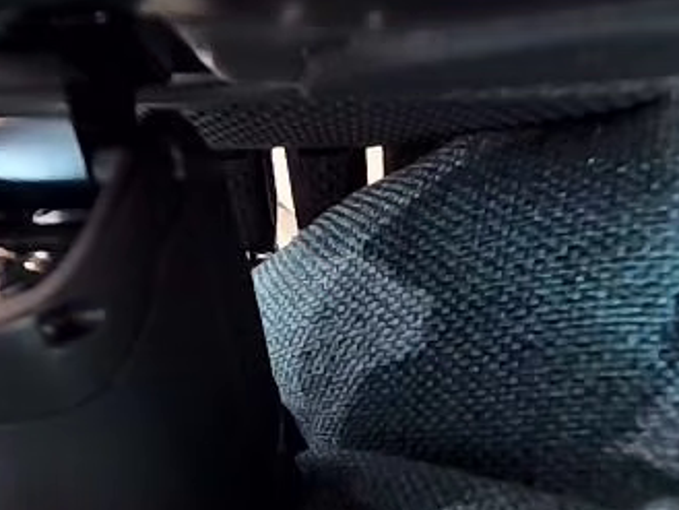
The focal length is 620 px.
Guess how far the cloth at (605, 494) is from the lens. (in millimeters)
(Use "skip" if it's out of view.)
65 mm
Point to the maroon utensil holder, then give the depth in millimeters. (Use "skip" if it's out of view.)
skip
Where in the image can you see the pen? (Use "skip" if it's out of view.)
skip
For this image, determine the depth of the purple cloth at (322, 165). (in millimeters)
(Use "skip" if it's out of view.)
skip
